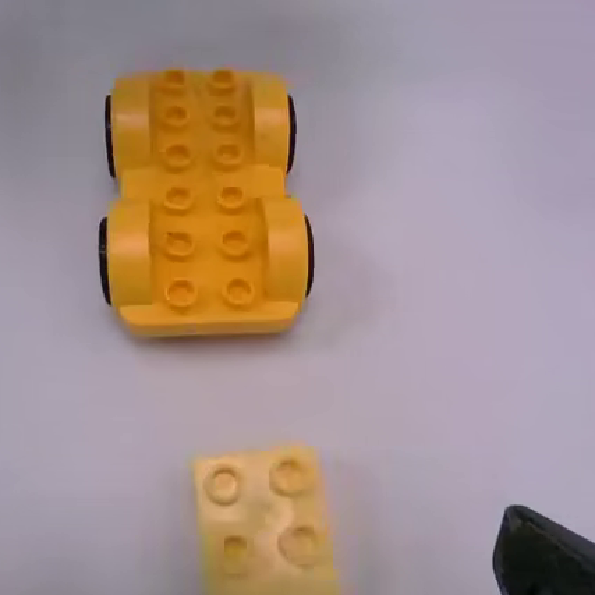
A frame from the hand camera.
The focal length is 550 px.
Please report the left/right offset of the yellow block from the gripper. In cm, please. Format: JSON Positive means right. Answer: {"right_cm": 1.0}
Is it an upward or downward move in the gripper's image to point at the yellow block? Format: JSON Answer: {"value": "down"}
